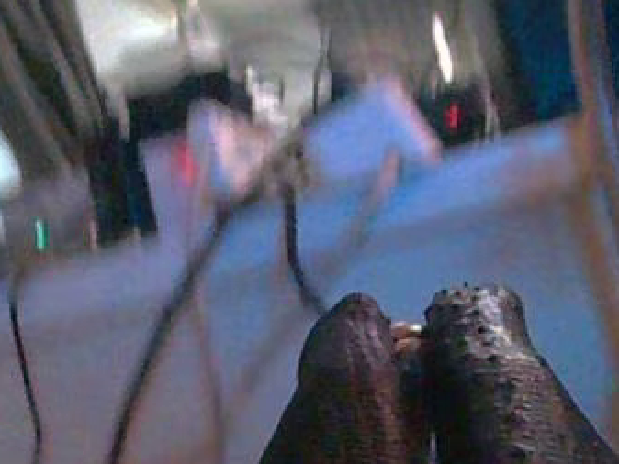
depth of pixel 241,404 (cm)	45.8
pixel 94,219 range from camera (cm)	54.4
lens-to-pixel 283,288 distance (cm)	44.8
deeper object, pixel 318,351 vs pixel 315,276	pixel 315,276
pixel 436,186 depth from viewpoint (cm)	43.2
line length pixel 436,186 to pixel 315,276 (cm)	8.9
